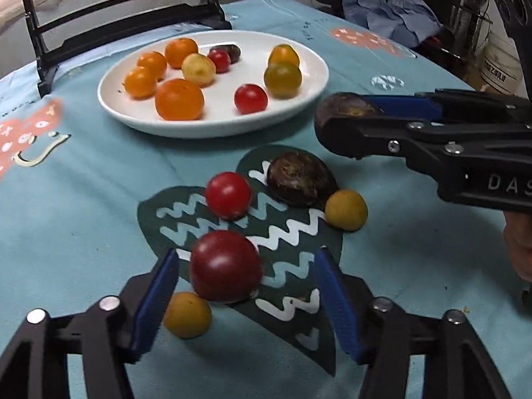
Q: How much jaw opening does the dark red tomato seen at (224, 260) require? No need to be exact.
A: I'd say 36 millimetres.
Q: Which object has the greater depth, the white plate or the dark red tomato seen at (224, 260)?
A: the white plate
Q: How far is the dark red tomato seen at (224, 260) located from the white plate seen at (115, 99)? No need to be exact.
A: The distance is about 227 millimetres.
